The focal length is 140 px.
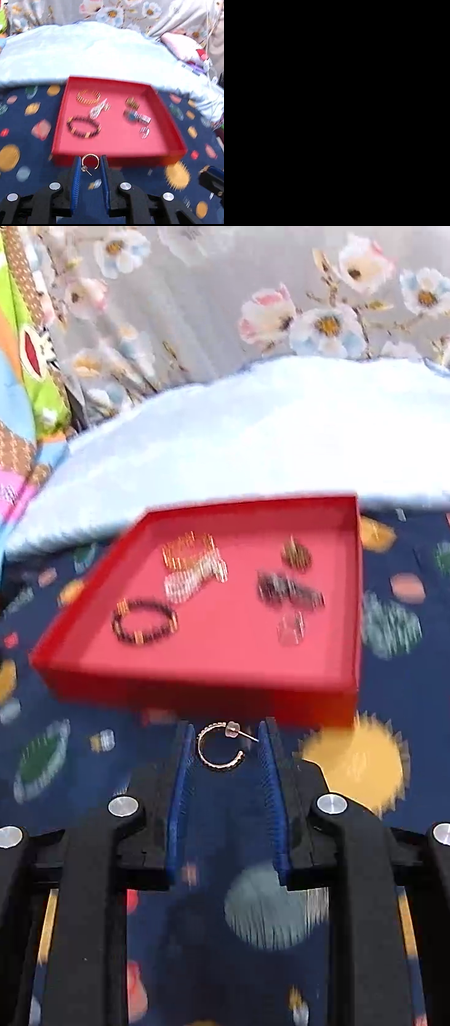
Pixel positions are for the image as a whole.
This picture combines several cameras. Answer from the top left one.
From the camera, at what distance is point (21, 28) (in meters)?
0.800

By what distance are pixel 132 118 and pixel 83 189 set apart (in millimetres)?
201

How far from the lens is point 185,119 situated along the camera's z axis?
40.4 centimetres

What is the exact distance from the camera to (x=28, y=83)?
1.137 ft

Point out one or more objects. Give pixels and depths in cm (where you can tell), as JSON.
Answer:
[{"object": "gold hoop earring", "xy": [90, 155]}, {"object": "dark beaded bracelet", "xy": [84, 128]}, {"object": "watch", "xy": [135, 116], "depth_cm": 34.3}, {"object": "gold bangle", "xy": [89, 95]}, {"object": "red tray", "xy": [135, 160], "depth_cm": 22.1}, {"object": "small ring", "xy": [145, 132]}]

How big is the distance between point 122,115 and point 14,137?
0.256 metres

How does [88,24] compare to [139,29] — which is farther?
[139,29]

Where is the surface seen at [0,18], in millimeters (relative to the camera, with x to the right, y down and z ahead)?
(-645, -609, 512)

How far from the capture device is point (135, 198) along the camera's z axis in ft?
0.205

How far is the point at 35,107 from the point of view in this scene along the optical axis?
311 millimetres

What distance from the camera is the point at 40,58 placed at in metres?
0.438

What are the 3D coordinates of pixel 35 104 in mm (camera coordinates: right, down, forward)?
(-194, -24, 321)

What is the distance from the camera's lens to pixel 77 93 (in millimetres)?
378

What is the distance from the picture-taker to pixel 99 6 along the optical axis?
33.68 inches

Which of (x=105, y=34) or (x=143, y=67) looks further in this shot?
(x=105, y=34)

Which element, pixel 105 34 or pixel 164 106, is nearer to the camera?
pixel 164 106

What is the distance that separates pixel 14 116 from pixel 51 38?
0.589 m

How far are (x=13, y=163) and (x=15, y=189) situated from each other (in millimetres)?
51
